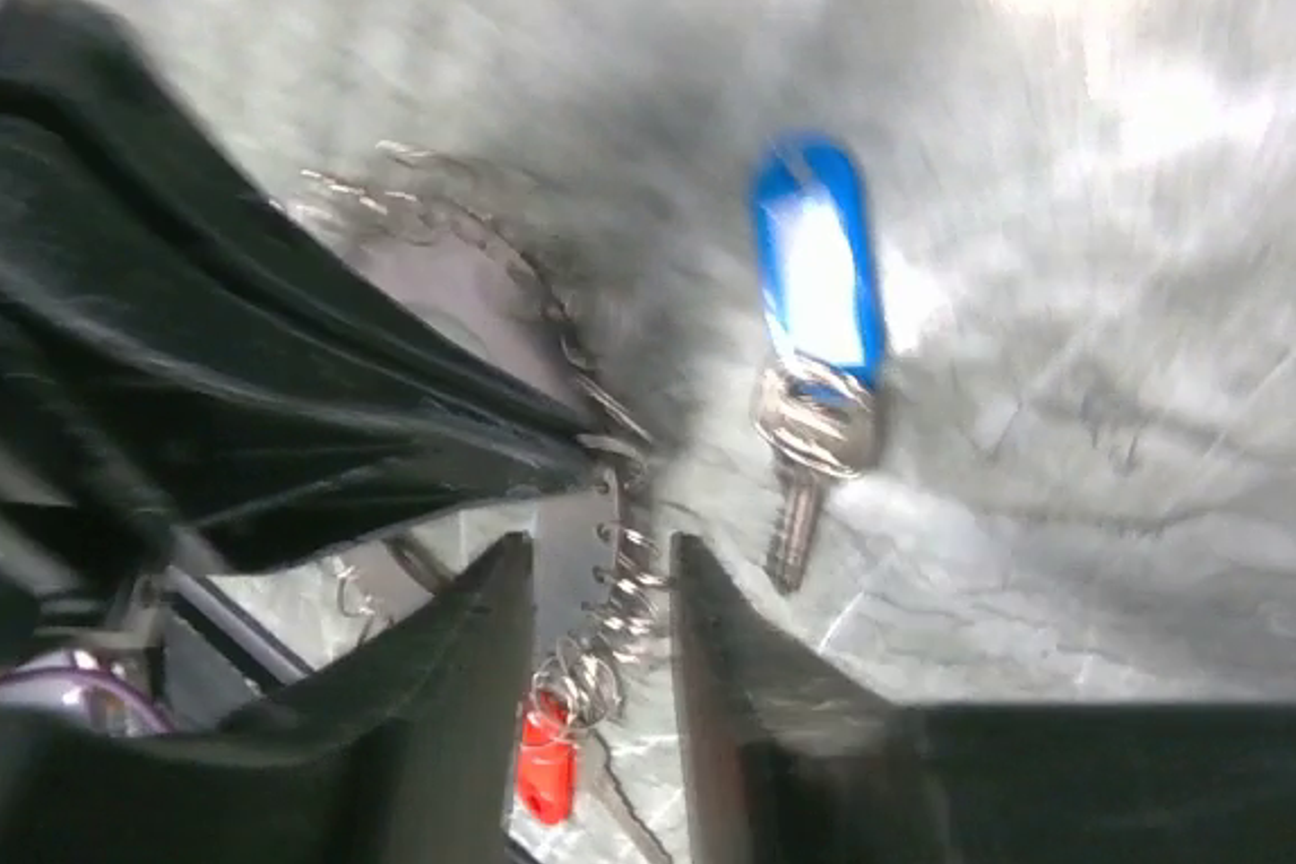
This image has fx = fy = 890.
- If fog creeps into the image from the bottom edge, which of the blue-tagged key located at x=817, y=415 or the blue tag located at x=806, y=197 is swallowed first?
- The blue-tagged key.
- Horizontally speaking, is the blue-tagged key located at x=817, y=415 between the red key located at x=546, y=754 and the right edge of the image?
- Yes.
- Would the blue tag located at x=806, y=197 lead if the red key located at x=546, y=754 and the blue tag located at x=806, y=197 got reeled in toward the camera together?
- Yes.
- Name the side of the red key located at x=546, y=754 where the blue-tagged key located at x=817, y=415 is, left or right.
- Right.
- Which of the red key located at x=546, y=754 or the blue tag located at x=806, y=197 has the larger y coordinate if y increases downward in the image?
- The red key.
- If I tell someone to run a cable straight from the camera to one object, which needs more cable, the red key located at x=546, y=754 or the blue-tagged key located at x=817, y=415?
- The red key.
